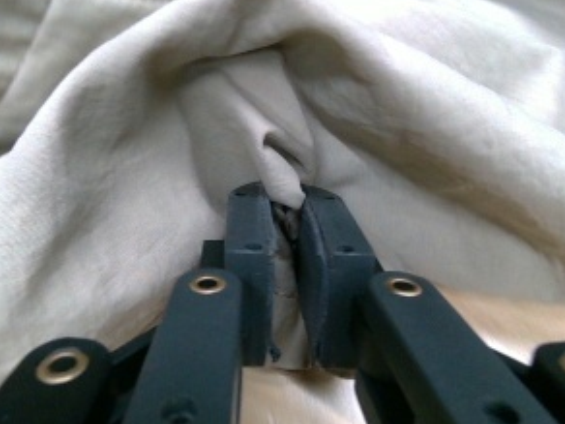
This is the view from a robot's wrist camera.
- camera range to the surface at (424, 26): 0.146 metres.
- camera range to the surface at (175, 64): 0.105 metres.
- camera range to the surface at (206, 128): 0.116 metres.
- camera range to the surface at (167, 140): 0.114 metres.
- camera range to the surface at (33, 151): 0.087 metres.
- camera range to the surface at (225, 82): 0.115 metres.
